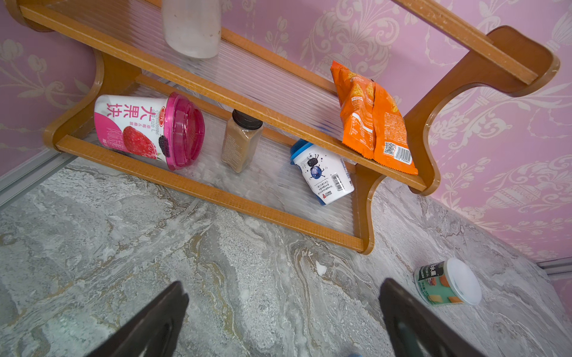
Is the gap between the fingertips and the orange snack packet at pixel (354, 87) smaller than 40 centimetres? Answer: yep
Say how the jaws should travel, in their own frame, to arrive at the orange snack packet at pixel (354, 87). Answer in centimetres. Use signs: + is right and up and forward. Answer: +9.1, +6.7, +21.6
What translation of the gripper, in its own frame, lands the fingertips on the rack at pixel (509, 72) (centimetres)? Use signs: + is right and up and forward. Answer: +21.7, +8.4, +15.1
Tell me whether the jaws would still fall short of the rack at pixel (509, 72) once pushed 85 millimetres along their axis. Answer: yep
